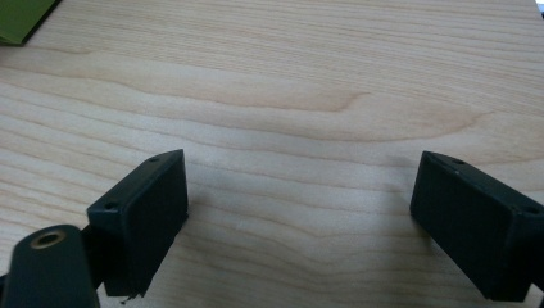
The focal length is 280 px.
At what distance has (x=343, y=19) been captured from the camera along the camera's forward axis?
149mm

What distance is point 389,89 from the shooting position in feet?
0.41

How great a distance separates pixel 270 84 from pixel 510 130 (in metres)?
0.10

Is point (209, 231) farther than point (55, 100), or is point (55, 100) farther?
point (55, 100)

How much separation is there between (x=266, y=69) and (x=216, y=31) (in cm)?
3.8

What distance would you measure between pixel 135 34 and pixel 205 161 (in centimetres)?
8.7

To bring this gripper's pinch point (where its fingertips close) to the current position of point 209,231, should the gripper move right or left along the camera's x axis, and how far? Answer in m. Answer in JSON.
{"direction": "left", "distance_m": 0.030}

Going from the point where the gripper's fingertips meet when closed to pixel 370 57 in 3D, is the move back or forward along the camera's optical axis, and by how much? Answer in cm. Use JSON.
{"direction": "forward", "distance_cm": 2.4}

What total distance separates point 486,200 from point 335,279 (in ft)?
0.16

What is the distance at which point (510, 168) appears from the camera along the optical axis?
4.23 inches

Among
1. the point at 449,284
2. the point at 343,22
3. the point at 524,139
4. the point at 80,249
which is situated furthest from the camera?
the point at 343,22

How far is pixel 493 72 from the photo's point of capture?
131 mm

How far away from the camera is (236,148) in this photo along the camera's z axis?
0.369 ft

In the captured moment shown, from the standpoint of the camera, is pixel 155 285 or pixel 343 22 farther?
pixel 343 22

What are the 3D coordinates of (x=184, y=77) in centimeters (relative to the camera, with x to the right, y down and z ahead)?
(-4.1, -3.6, 13.0)

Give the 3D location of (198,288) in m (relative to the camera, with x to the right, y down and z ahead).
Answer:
(-0.023, 0.043, 0.089)

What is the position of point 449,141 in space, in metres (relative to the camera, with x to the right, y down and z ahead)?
(0.073, -0.005, 0.113)

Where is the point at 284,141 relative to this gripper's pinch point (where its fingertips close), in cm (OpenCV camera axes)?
(-0.4, -1.4, 0.1)

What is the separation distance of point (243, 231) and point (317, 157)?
0.04 m

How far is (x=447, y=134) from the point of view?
115 millimetres

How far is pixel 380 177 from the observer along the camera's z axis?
0.11 metres

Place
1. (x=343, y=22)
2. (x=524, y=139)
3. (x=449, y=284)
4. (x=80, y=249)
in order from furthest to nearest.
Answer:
(x=343, y=22)
(x=524, y=139)
(x=449, y=284)
(x=80, y=249)

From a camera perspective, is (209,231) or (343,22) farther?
(343,22)

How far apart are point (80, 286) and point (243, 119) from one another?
3.32 inches

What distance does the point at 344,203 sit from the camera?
0.10m

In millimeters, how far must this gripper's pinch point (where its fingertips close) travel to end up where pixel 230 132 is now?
31

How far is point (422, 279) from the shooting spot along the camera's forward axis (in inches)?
3.51
